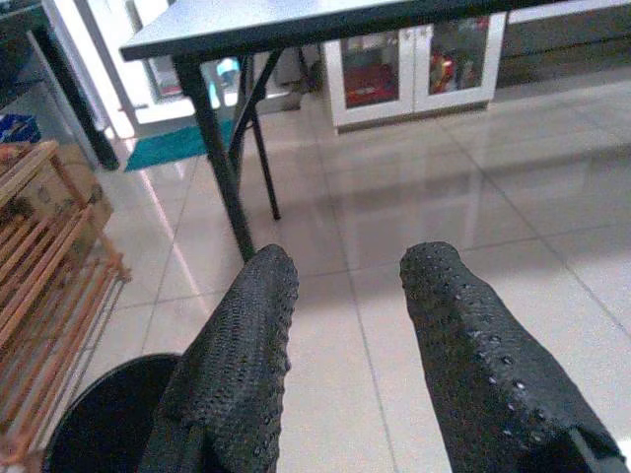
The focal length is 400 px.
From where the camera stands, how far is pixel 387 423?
29.37 inches

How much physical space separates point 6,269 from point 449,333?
1052 mm

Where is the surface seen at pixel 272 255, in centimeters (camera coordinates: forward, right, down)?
(9.2, -1.1, 0.4)

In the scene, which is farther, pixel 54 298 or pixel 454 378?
pixel 54 298

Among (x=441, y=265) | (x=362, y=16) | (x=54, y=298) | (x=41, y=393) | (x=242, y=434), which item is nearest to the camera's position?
(x=242, y=434)

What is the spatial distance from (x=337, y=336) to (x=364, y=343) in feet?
0.208

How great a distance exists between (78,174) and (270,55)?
93.7 cm

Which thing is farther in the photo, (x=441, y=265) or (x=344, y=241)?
(x=344, y=241)

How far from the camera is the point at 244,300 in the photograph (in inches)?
2.84

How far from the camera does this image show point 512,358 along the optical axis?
0.060 metres

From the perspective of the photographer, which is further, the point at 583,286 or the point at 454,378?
the point at 583,286

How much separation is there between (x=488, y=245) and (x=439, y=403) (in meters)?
1.090

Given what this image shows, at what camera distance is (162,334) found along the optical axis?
3.232 feet

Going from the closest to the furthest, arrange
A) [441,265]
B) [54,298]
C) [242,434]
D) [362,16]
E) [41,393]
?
1. [242,434]
2. [441,265]
3. [362,16]
4. [41,393]
5. [54,298]

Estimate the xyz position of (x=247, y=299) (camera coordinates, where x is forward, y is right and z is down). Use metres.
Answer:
(0.072, -0.013, 0.011)

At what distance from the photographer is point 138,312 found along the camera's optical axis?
1.049m

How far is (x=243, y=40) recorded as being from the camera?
446 mm

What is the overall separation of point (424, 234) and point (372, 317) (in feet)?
1.094

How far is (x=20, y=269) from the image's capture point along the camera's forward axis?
863 millimetres

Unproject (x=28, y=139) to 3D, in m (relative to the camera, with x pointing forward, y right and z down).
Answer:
(1.105, -0.817, -0.272)

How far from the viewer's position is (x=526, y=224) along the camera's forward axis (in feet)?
3.679

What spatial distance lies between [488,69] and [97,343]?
5.420 feet

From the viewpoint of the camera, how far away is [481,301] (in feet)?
0.229
